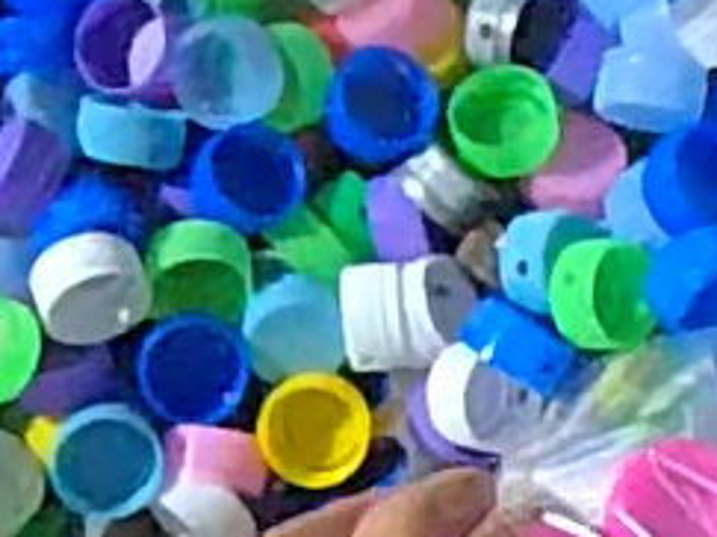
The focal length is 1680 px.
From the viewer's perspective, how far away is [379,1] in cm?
51.8

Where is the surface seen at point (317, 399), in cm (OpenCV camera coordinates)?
(-1.2, 3.9, 49.6)

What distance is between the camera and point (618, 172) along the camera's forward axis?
0.507m

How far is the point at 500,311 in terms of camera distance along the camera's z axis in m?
0.483

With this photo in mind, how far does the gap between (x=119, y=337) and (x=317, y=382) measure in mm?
60

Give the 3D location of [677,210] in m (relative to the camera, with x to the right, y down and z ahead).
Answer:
(0.092, -0.017, 0.481)

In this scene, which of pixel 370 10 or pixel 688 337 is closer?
pixel 688 337

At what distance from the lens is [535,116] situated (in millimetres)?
509

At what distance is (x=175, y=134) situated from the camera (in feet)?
1.669

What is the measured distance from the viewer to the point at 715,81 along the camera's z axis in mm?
489

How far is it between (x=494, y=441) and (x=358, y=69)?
12.1 cm

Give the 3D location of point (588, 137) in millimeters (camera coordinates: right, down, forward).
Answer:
(70, -40, 512)

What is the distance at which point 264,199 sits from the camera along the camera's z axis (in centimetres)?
51.1

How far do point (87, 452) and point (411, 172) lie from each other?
12.8cm

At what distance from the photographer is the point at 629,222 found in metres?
0.490

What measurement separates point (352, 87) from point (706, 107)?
4.20 inches

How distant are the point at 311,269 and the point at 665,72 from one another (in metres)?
0.121

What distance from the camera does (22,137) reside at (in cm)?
50.8

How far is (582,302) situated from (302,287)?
0.289 feet
